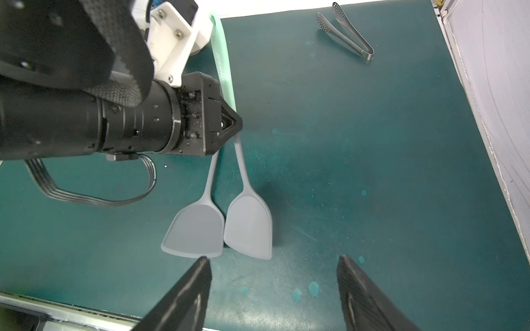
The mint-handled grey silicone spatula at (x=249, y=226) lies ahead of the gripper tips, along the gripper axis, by 18.7 cm.
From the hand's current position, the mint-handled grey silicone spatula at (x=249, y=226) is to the left.
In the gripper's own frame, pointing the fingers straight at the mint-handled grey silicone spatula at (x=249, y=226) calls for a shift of 4.2 cm left and 16.0 cm down.
